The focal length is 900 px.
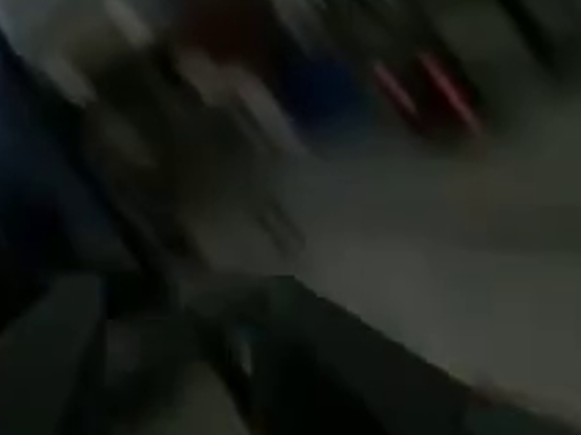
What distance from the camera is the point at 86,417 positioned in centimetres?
8.1

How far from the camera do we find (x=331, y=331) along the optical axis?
0.295 feet

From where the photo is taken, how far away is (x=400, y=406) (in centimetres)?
7.5

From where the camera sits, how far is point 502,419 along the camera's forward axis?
2.93 inches
